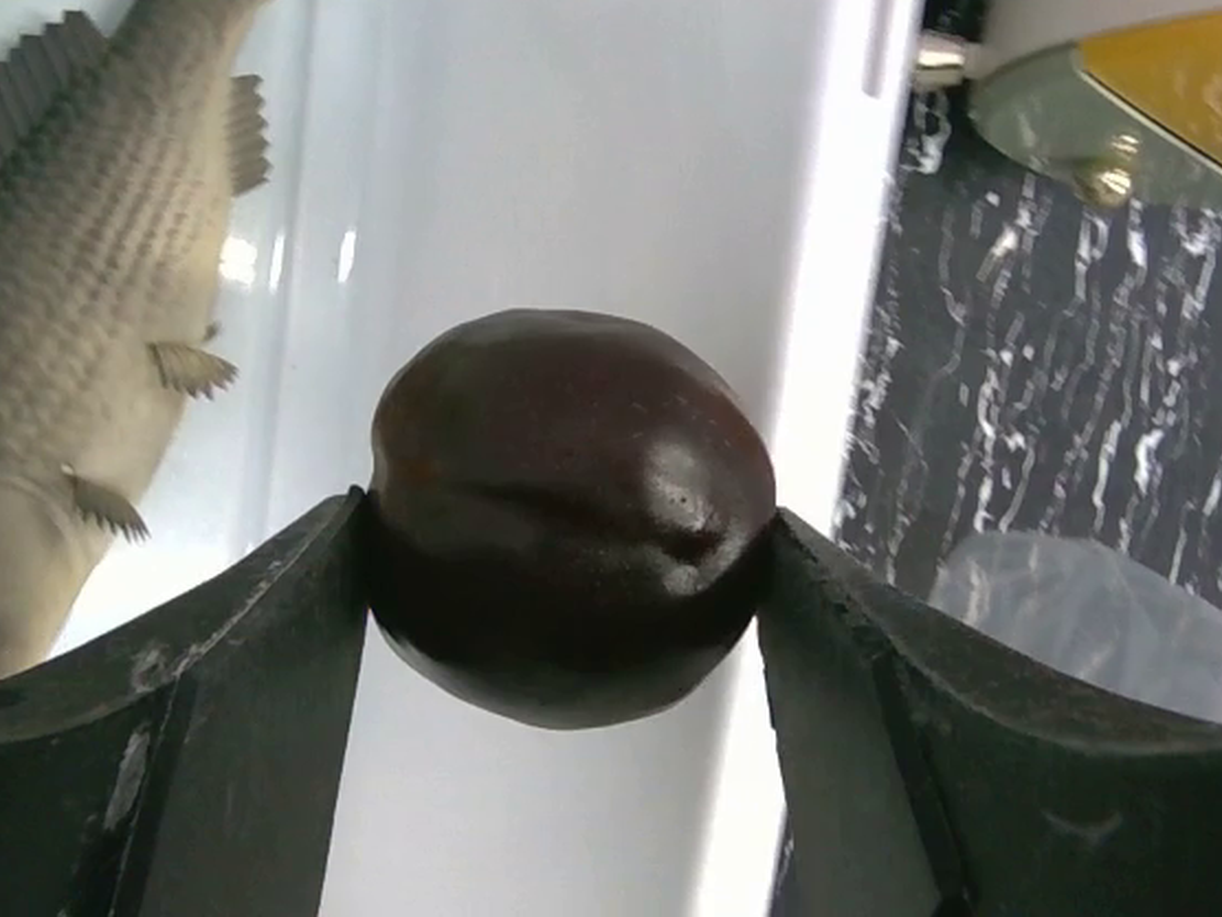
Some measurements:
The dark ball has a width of 52 mm.
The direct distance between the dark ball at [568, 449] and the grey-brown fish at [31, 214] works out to 146 mm.
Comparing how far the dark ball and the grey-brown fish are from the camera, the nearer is the dark ball.
